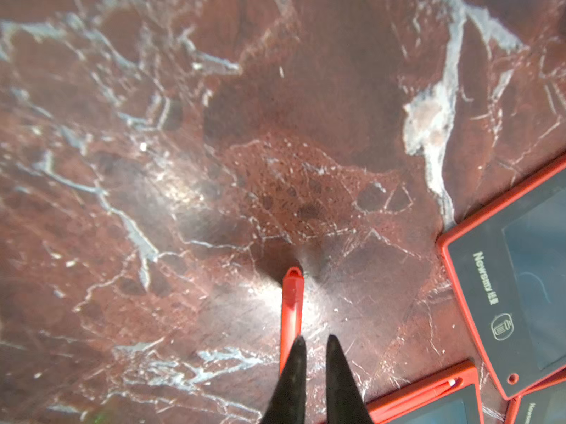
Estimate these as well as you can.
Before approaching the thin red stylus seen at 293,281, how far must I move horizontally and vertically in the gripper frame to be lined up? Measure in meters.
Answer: Left 0.009 m; up 0.020 m.
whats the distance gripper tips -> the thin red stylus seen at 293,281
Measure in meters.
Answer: 0.025 m.
